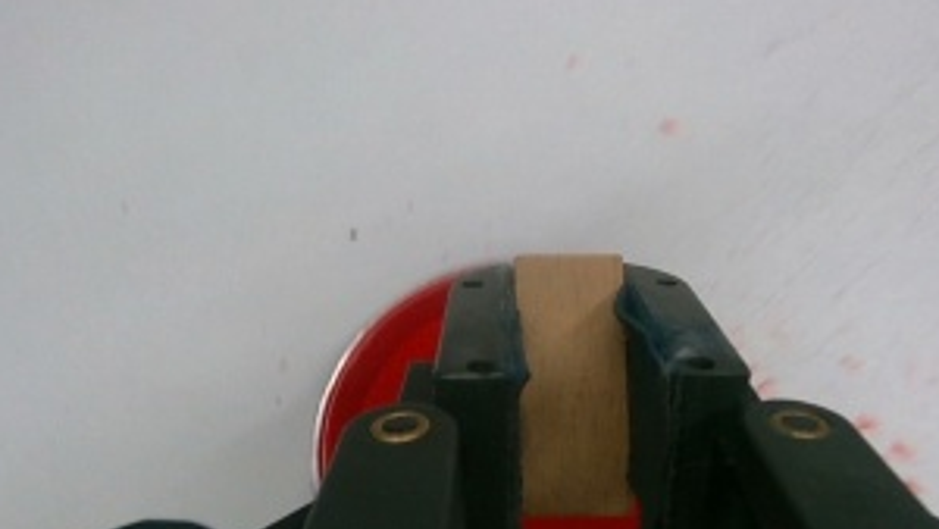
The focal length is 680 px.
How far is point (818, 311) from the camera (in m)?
0.16
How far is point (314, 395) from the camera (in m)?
0.16
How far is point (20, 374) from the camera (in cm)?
16.0
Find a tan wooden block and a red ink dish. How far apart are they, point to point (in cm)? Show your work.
Tan wooden block: pixel (574, 377), depth ≈ 10.3 cm
Red ink dish: pixel (383, 377), depth ≈ 14.6 cm
Difference across the image ≈ 3.8 cm
Depth difference = 14.6 − 10.3 = 4.3 cm
Distance = √(difference across the image² + depth difference²) = √(3.8² + 4.3²) = 5.7 cm
